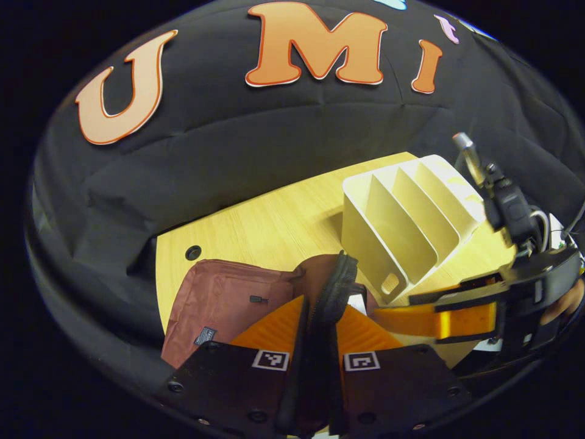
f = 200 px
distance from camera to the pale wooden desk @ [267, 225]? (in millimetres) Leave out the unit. 543
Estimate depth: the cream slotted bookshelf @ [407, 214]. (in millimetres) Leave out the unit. 313
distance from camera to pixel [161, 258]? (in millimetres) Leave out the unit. 502
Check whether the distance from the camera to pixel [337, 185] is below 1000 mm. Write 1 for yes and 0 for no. 1
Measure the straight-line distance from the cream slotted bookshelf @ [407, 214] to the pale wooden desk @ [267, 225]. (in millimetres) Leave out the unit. 365
